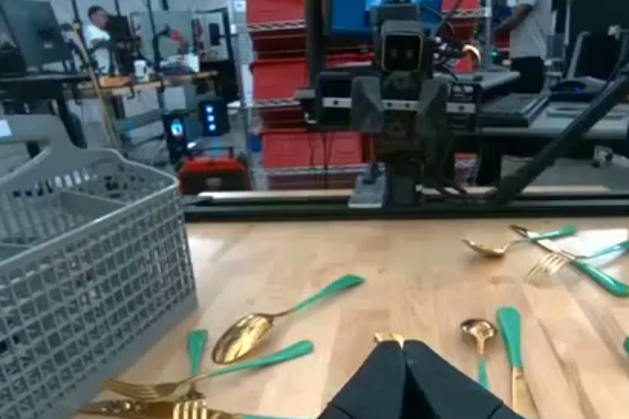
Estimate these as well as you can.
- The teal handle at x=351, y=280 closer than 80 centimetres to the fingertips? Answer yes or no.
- yes
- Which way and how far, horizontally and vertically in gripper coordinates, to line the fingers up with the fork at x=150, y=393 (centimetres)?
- left by 16.8 centimetres, down by 15.1 centimetres
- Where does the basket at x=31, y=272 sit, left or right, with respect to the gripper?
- left
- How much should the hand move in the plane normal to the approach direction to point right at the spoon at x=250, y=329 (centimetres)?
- left by 11.3 centimetres, down by 14.4 centimetres
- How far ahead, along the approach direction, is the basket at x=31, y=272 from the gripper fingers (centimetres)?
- 21.8 centimetres
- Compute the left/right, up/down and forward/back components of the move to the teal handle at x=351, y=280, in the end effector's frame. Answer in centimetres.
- left by 2.2 centimetres, down by 13.3 centimetres, forward by 41.9 centimetres
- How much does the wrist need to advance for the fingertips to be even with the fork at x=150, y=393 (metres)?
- 0.221 metres
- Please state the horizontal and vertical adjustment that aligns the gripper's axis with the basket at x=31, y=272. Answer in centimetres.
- left by 23.4 centimetres, down by 5.4 centimetres
